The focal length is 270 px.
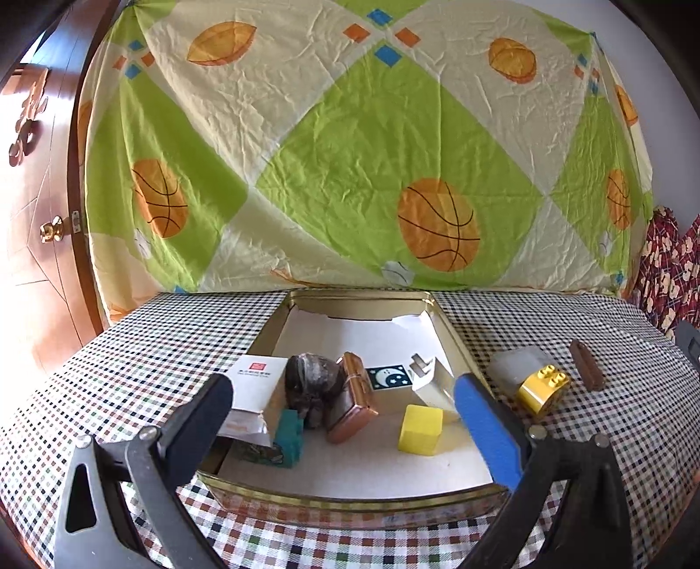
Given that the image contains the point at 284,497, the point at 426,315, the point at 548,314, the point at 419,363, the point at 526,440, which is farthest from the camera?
the point at 548,314

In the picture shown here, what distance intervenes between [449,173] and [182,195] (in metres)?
0.470

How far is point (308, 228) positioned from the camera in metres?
0.439

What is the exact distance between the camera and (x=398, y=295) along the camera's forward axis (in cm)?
36.9

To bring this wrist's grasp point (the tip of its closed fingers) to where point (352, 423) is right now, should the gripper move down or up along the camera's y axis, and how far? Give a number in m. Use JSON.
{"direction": "down", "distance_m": 0.054}

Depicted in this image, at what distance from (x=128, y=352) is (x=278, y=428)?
0.298 m

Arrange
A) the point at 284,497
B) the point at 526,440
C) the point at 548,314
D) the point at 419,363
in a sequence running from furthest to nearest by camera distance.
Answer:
the point at 548,314
the point at 419,363
the point at 284,497
the point at 526,440

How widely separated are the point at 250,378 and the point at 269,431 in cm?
4.4

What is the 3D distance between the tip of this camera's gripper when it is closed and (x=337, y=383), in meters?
0.078

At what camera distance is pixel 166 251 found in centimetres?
42.8

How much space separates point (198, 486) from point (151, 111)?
597 mm

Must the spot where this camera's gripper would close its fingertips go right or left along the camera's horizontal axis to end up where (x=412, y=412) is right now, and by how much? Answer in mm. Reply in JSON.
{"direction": "right", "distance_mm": 52}

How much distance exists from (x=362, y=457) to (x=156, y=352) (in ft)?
0.986

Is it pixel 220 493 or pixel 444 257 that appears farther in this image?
pixel 444 257

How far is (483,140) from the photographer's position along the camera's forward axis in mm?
357

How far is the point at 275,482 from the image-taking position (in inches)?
5.83

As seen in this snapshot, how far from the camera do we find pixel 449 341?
0.895ft

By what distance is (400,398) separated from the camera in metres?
0.202

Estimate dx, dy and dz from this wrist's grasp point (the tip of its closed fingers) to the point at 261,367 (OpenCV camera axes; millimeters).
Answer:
(-58, 15, 54)

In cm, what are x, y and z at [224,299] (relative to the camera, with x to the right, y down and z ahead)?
(-22.2, 0.0, 46.9)

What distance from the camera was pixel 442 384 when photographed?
0.191 meters

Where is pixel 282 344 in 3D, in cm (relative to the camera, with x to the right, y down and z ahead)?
(-7.0, 5.3, 30.7)

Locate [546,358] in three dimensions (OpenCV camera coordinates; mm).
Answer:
(241, 69, 242)

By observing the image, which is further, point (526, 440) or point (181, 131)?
point (181, 131)

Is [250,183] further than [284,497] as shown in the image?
Yes

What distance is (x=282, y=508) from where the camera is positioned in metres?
0.111

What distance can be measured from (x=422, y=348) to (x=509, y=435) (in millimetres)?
250
